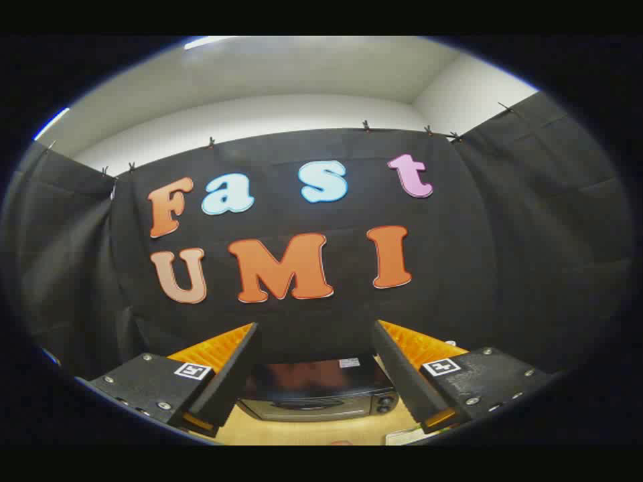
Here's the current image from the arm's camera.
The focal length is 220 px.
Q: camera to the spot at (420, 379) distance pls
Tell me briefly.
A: 69 millimetres or so.
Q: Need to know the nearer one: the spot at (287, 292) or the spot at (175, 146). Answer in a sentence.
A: It looks like the spot at (287, 292) is nearer.
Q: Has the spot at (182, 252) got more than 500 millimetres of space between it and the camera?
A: yep
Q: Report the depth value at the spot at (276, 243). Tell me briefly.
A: Approximately 878 millimetres.
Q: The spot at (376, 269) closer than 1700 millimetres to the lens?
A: yep
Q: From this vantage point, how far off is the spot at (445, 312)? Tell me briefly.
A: Estimated at 874 millimetres.
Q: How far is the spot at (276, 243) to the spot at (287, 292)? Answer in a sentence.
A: They're about 233 millimetres apart.
